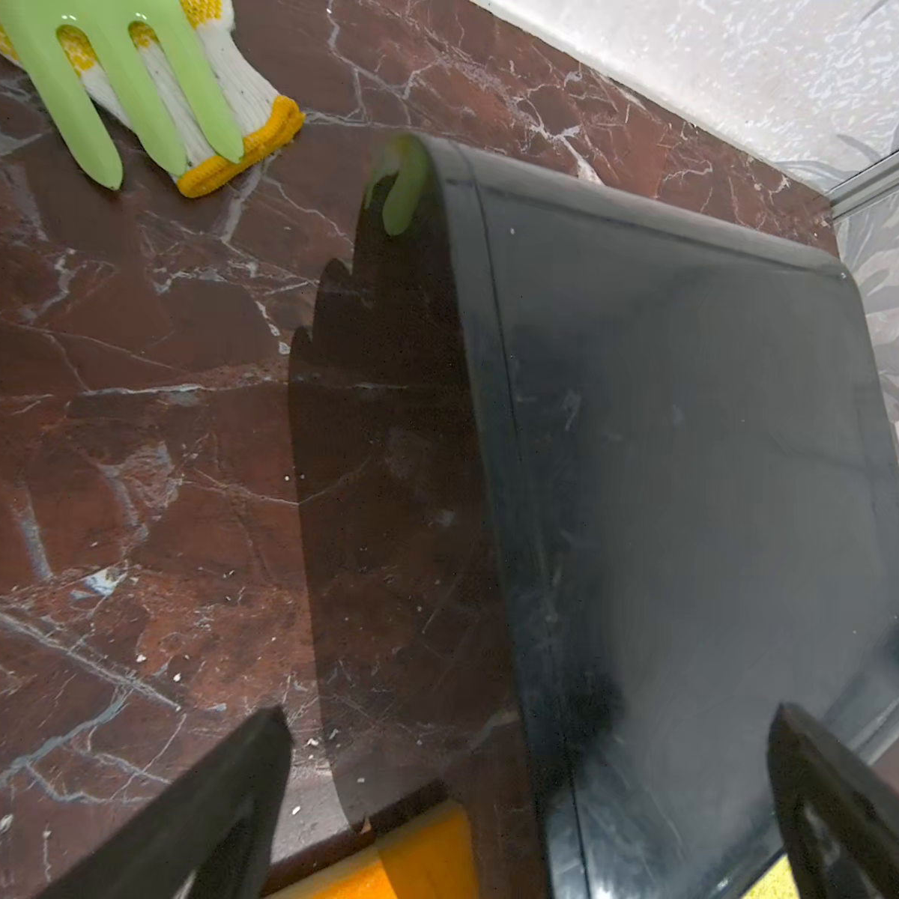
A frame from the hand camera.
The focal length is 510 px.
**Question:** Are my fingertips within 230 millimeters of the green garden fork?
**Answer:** no

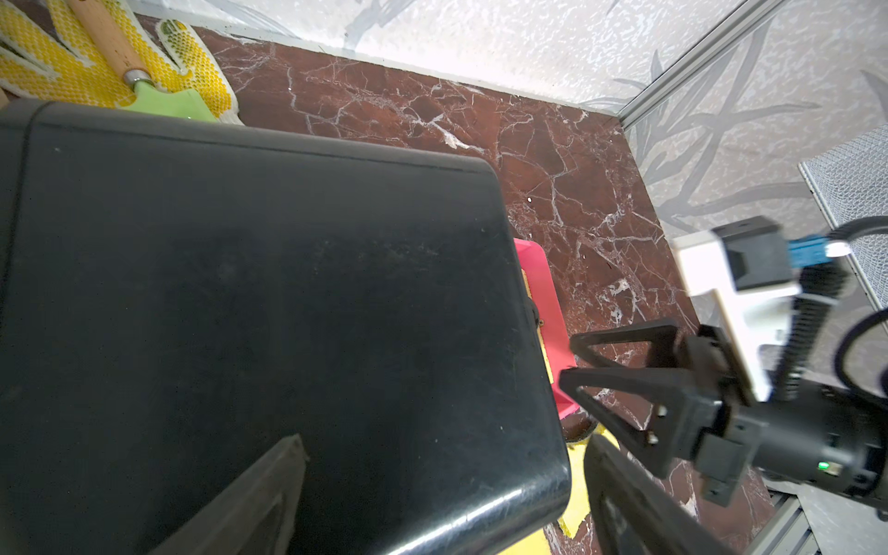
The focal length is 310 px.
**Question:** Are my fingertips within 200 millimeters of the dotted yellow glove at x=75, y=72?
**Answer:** no

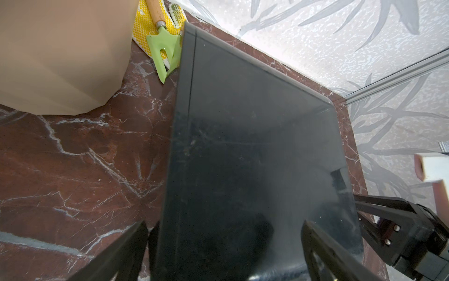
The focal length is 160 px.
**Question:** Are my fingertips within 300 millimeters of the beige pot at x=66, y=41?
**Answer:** yes

